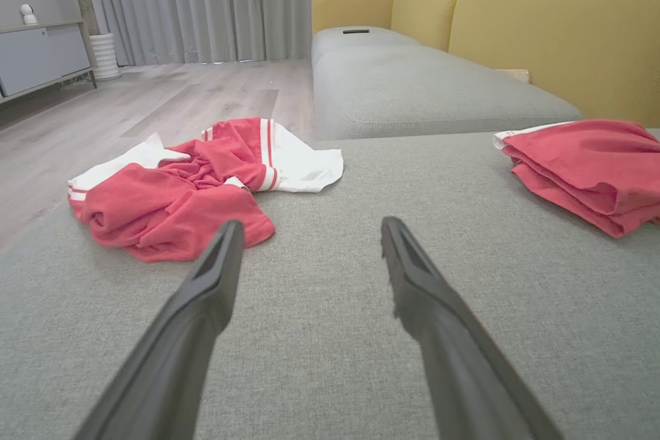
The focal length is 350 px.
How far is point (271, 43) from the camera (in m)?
3.727
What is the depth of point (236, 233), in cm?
9.8
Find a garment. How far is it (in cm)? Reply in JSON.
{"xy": [154, 200], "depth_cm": 28.5}
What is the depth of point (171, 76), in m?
3.142
